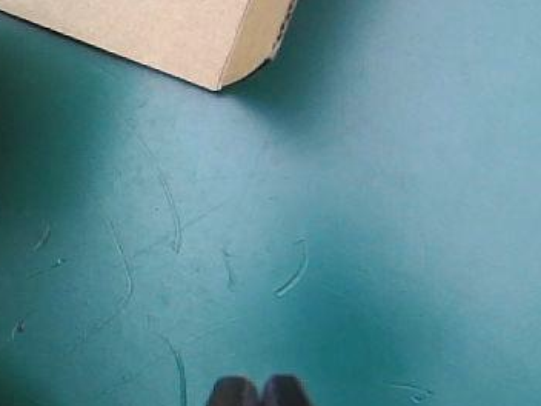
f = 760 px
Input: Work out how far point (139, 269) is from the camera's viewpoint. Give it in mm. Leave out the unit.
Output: 262
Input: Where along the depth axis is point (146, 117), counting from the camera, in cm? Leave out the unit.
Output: 26.4
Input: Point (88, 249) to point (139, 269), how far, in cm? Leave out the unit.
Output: 1.9
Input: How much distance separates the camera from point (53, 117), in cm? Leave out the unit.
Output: 26.7
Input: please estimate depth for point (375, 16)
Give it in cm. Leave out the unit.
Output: 26.1
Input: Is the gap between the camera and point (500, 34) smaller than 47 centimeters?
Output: yes
